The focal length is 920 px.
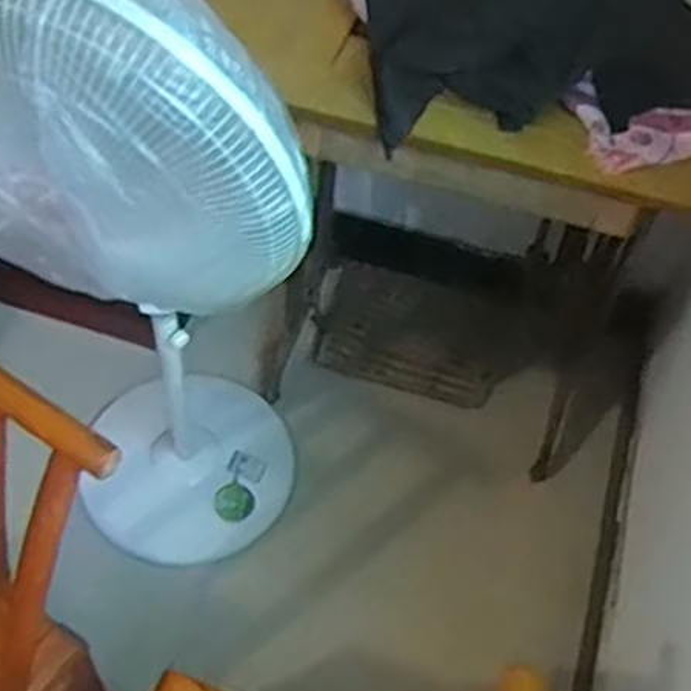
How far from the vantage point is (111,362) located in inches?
66.30

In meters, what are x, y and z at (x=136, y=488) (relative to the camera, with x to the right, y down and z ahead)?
(-0.356, 0.244, 1.546)

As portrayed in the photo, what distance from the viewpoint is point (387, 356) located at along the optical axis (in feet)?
6.02

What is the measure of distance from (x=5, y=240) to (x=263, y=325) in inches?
34.06

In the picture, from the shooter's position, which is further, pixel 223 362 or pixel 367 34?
pixel 223 362

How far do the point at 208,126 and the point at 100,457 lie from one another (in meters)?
0.37

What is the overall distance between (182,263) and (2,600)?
0.51m

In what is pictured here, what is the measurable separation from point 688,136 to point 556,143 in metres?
0.16

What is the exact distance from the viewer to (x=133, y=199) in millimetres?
765

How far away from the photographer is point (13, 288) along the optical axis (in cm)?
171.2

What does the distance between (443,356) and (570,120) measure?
71.6 cm

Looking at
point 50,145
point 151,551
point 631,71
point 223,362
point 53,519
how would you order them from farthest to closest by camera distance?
point 223,362 > point 151,551 > point 631,71 > point 53,519 > point 50,145

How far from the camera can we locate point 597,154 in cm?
114.7

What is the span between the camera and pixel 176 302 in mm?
903

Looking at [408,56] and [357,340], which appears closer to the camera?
[408,56]

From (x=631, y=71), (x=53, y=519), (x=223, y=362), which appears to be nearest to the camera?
(x=53, y=519)

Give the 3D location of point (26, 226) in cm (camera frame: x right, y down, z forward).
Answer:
(-29.2, -10.8, 84.1)

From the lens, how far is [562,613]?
154.5 centimetres

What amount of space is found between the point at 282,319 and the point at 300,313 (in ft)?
0.22

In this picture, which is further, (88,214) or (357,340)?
(357,340)

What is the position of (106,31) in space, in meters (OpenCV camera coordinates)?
(-0.170, -0.223, 0.658)

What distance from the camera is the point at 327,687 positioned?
1.43 m

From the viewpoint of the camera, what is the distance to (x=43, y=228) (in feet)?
2.76
